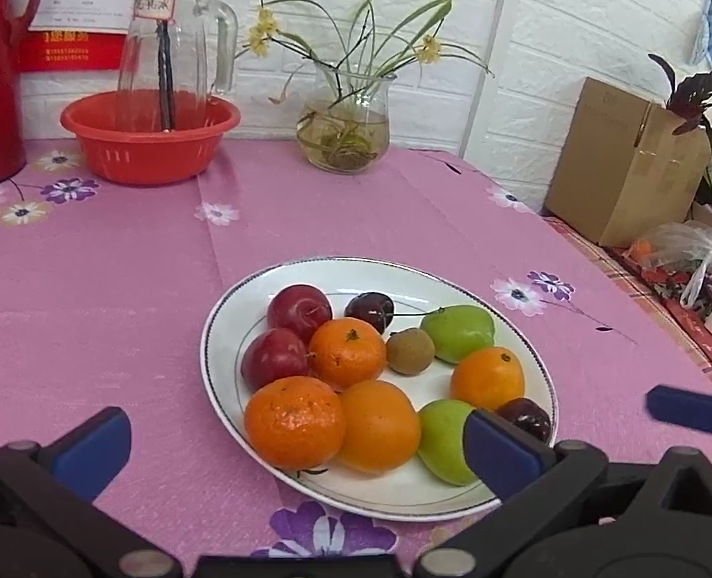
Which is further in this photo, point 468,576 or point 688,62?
point 688,62

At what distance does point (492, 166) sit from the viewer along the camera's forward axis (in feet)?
2.587

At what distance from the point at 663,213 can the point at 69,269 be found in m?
0.887

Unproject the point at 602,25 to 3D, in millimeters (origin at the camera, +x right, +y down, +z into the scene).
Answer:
(421, -433, 698)

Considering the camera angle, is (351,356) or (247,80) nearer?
(351,356)

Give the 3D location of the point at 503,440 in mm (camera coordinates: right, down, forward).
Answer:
(35, 35, 113)

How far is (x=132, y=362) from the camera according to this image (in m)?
0.272

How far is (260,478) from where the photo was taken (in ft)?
0.759

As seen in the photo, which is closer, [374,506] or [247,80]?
[374,506]

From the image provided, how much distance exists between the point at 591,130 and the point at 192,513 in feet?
2.638

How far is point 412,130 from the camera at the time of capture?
0.702m

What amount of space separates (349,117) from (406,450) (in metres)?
0.420

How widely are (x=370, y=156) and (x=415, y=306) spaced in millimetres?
266

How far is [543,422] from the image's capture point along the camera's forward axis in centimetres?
23.7

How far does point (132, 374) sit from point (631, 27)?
0.920 meters

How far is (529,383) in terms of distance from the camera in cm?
29.3

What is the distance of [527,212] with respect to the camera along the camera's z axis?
23.58 inches

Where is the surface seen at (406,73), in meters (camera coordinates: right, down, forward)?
(0.074, -0.289, 0.647)

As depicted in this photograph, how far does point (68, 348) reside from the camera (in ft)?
0.876

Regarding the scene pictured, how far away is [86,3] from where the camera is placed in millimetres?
430

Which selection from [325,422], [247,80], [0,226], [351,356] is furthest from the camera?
[247,80]

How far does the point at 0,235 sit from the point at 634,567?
444 millimetres

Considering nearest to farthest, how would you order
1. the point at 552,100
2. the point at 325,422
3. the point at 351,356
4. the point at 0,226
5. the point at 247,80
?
the point at 325,422
the point at 351,356
the point at 0,226
the point at 247,80
the point at 552,100
